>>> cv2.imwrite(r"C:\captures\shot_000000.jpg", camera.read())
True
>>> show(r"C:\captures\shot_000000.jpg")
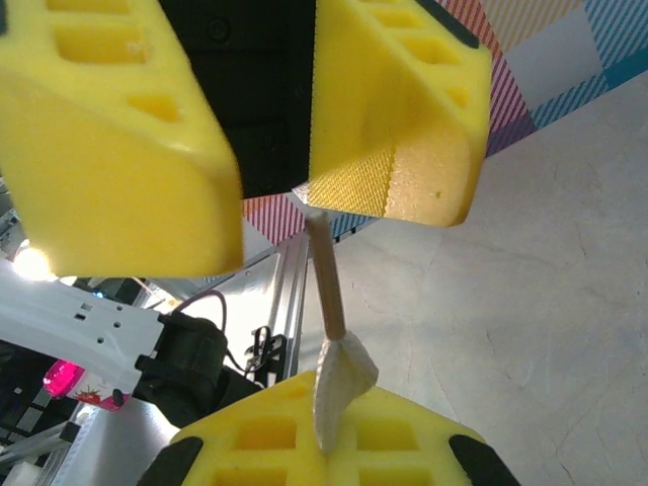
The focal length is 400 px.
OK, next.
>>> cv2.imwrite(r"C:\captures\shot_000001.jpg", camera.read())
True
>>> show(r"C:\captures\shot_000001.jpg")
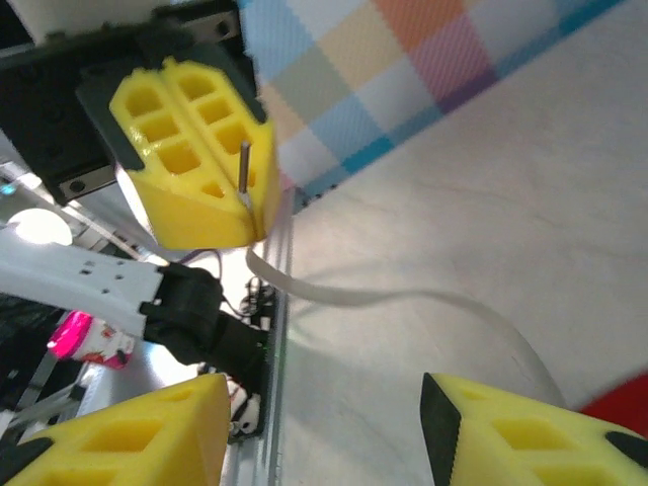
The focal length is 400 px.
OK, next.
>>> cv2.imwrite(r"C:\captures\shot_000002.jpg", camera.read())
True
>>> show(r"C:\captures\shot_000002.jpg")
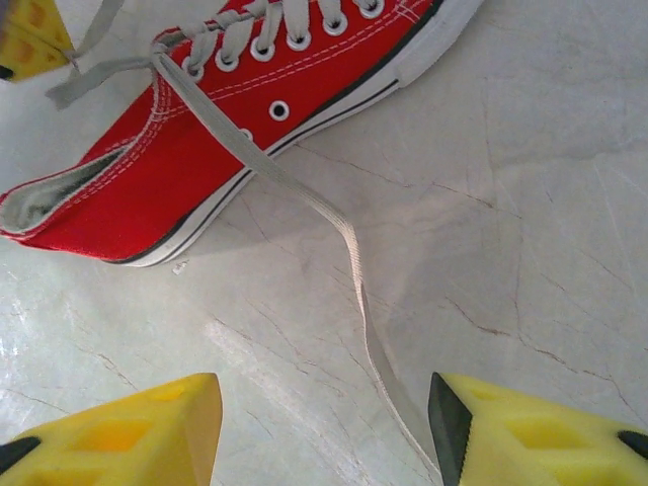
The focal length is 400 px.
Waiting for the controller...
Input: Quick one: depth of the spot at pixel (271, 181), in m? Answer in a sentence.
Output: Seen from the camera, the spot at pixel (271, 181) lies at a depth of 0.206 m.
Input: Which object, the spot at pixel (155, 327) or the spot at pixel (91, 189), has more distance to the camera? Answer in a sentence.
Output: Between the spot at pixel (155, 327) and the spot at pixel (91, 189), the more distant from the lens is the spot at pixel (155, 327).
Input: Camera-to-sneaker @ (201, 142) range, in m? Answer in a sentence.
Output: The picture puts the sneaker @ (201, 142) at a depth of 0.165 m.
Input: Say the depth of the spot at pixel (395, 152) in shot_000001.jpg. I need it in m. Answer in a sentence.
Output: The picture puts the spot at pixel (395, 152) in shot_000001.jpg at a depth of 0.552 m.
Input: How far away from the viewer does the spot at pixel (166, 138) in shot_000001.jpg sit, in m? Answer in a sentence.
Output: The spot at pixel (166, 138) in shot_000001.jpg lies at roughly 0.127 m from the camera.
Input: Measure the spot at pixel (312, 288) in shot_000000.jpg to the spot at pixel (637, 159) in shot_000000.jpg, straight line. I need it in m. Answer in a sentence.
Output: In the real scene, the spot at pixel (312, 288) in shot_000000.jpg and the spot at pixel (637, 159) in shot_000000.jpg are separated by 0.374 m, point to point.
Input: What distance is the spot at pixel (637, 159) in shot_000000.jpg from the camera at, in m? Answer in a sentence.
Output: The camera sees the spot at pixel (637, 159) in shot_000000.jpg at a depth of 0.348 m.
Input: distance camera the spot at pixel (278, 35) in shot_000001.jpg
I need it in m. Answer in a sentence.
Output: In camera coordinates, the spot at pixel (278, 35) in shot_000001.jpg has a depth of 0.526 m.
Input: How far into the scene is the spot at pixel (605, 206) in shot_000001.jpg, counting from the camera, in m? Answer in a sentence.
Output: The z-distance from the camera to the spot at pixel (605, 206) in shot_000001.jpg is 0.313 m.
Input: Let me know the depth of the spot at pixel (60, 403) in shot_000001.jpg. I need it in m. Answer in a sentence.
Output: The spot at pixel (60, 403) in shot_000001.jpg is at a depth of 0.746 m.
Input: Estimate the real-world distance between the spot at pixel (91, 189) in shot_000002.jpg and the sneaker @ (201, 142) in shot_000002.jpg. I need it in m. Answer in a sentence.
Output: The estimated distance from the sneaker @ (201, 142) in shot_000002.jpg to the spot at pixel (91, 189) in shot_000002.jpg is 0.050 m.
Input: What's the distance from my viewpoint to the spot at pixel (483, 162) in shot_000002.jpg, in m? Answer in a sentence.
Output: The camera is separated from the spot at pixel (483, 162) in shot_000002.jpg by 0.175 m.
